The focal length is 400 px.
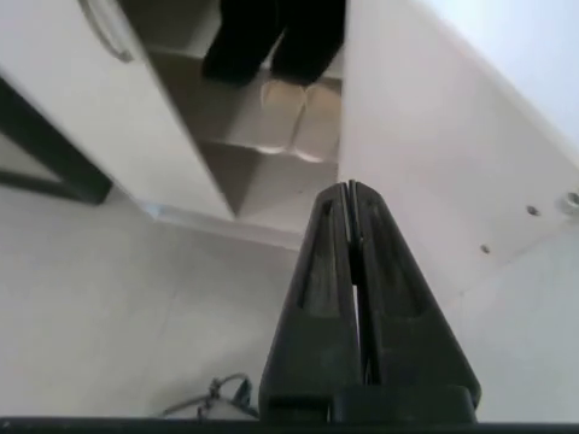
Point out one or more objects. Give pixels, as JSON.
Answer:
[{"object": "handle", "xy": [121, 53]}]

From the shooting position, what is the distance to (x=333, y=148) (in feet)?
2.640

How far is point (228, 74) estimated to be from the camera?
58.4 centimetres

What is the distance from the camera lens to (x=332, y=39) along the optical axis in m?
0.563

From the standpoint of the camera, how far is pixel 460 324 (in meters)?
1.078

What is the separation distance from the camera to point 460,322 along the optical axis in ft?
3.539

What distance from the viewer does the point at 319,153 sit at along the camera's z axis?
814 mm

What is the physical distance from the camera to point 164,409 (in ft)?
3.519

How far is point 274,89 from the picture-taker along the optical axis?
86.1 cm
